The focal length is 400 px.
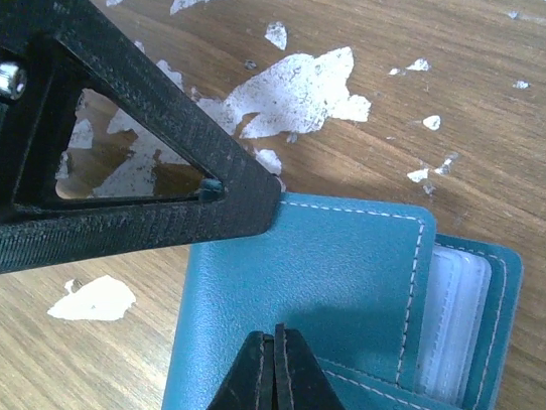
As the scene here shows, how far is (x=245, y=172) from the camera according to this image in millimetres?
98

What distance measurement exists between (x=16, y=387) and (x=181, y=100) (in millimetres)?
132

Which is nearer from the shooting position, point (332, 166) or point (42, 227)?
point (42, 227)

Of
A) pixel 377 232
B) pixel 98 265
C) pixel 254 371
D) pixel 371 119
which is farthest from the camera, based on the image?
pixel 98 265

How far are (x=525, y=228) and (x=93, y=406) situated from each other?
14.7 cm

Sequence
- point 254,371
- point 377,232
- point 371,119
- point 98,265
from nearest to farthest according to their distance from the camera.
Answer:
point 254,371, point 377,232, point 371,119, point 98,265

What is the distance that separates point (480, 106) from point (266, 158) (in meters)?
0.064

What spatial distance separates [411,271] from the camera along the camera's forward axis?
0.093 metres

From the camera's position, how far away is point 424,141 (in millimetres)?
114

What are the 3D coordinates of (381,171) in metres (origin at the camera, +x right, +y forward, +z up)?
(0.032, 0.116, 0.010)

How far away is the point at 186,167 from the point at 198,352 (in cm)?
6.3

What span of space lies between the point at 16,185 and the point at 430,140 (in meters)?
0.105

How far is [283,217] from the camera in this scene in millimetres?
104

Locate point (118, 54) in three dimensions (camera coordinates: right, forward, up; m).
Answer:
(-0.031, 0.079, 0.030)

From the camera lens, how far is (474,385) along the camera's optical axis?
0.090 metres

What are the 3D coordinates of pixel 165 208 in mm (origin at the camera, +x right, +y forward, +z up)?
(-24, 90, -1)

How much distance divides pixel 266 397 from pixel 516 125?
9.6cm

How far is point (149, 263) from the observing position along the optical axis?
0.135 m

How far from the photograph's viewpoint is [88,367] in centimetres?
13.6

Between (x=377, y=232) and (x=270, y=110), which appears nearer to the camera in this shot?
(x=377, y=232)

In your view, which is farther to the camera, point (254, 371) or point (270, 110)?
point (270, 110)

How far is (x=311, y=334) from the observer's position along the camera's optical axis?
9.8 centimetres

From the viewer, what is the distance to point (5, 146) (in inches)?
2.95
